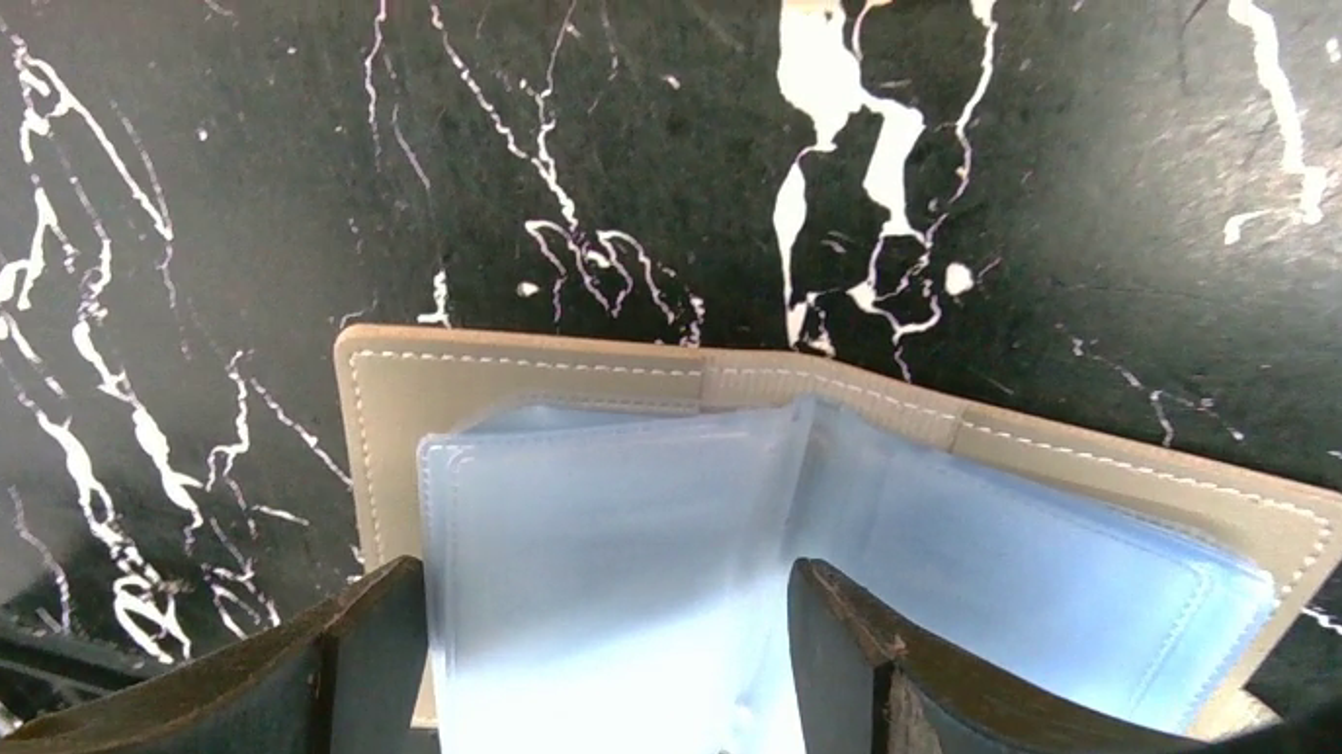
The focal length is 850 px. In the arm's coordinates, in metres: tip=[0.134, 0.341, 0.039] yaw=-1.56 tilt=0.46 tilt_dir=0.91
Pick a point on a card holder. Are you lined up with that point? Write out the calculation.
Card holder: at (620, 526)
Spot straight below the gripper: (603, 577)
Error right in the picture ≈ 0.004 m
Error up in the picture ≈ 0.013 m
Picture right, in the arm's axes = (cos(yaw), sin(yaw)) = (cos(-1.56), sin(-1.56)) = (0.011, -1.000)
Picture up, in the arm's axes = (-sin(yaw), cos(yaw)) = (1.000, 0.011)
Move = error right × picture right + error up × picture up = 0.004 × (0.011, -1.000) + 0.013 × (1.000, 0.011) = (0.013, -0.004) m
New position = tip + move = (0.134, 0.341) + (0.013, -0.004) = (0.147, 0.337) m
Distance to move = √(0.013² + (-0.004)²) = 0.014 m
Lined up (within 0.02 m)? 0.014 < 0.02, so yes
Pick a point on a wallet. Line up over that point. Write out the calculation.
Wallet: at (747, 458)
Spot straight below the gripper: (603, 577)
Error right in the picture ≈ 0.021 m
Error up in the picture ≈ 0.023 m
Picture right, in the arm's axes = (cos(yaw), sin(yaw)) = (cos(-1.56), sin(-1.56)) = (0.011, -1.000)
Picture up, in the arm's axes = (-sin(yaw), cos(yaw)) = (1.000, 0.011)
Move = error right × picture right + error up × picture up = 0.021 × (0.011, -1.000) + 0.023 × (1.000, 0.011) = (0.023, -0.021) m
New position = tip + move = (0.134, 0.341) + (0.023, -0.021) = (0.157, 0.320) m
Distance to move = √(0.023² + (-0.021)²) = 0.031 m
Lined up before moving (within 0.02 m)? 0.031 ≥ 0.02, so no
